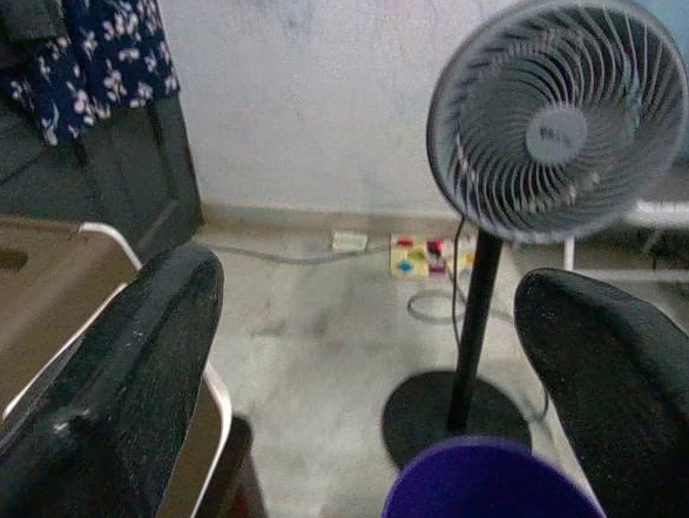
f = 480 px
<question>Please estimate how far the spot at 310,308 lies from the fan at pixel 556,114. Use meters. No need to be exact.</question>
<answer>0.83 meters.</answer>
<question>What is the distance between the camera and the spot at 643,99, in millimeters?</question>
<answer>486 millimeters.</answer>
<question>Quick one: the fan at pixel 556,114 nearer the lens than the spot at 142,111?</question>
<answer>Yes.</answer>
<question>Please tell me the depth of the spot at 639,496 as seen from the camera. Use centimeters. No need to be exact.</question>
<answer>7 centimeters.</answer>
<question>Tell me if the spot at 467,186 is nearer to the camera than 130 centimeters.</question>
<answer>Yes.</answer>
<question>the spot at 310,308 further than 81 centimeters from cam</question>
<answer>Yes.</answer>
